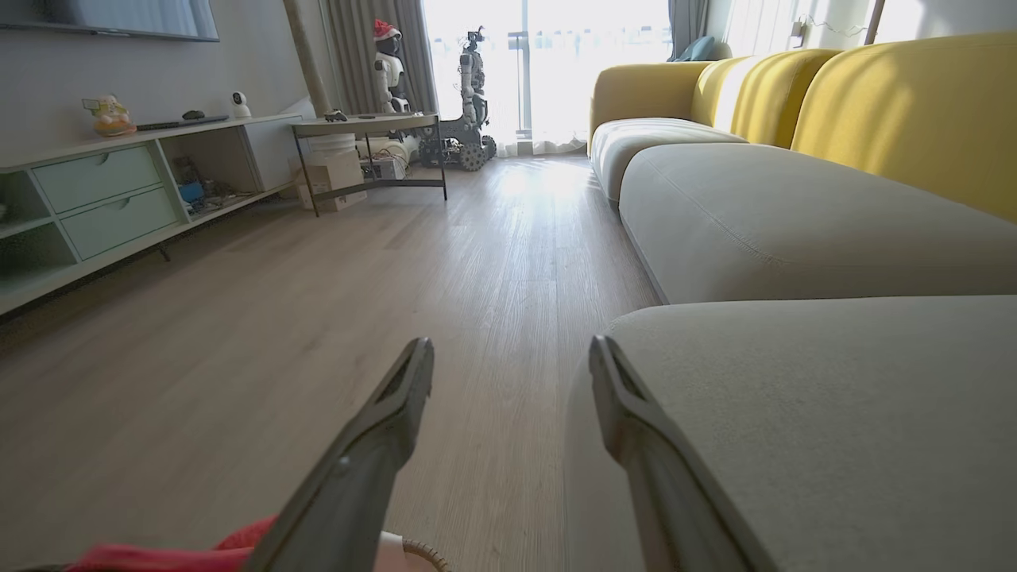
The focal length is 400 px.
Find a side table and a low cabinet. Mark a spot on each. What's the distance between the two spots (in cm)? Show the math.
Side table: at (365, 126), depth ~ 194.9 cm
Low cabinet: at (102, 198), depth ~ 130.1 cm
Difference in the image plane ~ 83.2 cm
Depth difference = 194.9 - 130.1 = 64.8 cm
Straight-line distance = sqrt(difference in the image plane**2 + depth difference**2) = sqrt(83.2**2 + 64.8**2) = 105.5 cm
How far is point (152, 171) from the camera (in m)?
1.466
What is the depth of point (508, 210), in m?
2.143
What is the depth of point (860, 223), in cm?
63.1
